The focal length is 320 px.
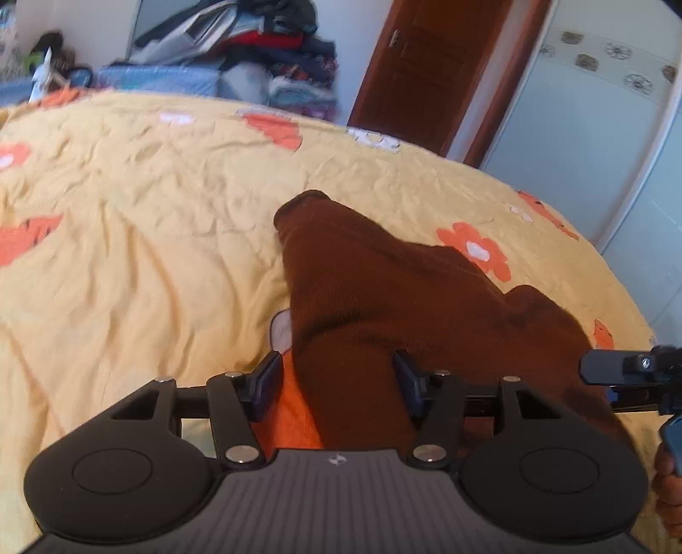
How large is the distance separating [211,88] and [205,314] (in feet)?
2.42

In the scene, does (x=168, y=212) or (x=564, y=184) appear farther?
(x=564, y=184)

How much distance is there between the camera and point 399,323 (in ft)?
0.57

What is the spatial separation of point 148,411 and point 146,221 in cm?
17.6

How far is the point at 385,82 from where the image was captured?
2.00m

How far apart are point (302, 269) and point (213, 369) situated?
8.3 centimetres

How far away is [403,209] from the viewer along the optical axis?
0.35 metres

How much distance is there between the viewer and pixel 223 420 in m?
0.07

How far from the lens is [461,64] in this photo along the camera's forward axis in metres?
1.95

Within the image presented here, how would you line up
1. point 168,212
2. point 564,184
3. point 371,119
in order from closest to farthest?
point 168,212
point 564,184
point 371,119

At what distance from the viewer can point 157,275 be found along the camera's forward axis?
0.18 m

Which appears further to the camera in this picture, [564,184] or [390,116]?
[390,116]

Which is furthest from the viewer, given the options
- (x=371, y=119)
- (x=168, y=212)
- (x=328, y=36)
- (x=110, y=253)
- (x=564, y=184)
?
(x=371, y=119)

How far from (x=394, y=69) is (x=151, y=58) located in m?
1.66

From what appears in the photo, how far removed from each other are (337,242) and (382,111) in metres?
2.37

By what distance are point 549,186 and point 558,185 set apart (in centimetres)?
5.1

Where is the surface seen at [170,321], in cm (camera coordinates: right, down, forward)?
(-9.1, 2.0, 15.9)

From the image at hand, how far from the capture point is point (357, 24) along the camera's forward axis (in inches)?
66.20

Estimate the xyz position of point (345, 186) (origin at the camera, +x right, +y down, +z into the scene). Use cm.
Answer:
(1.1, -11.1, 34.8)

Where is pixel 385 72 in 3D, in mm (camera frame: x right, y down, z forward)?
(362, -1554, 1949)

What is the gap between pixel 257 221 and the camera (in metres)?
0.25

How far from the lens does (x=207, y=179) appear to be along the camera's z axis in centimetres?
27.4
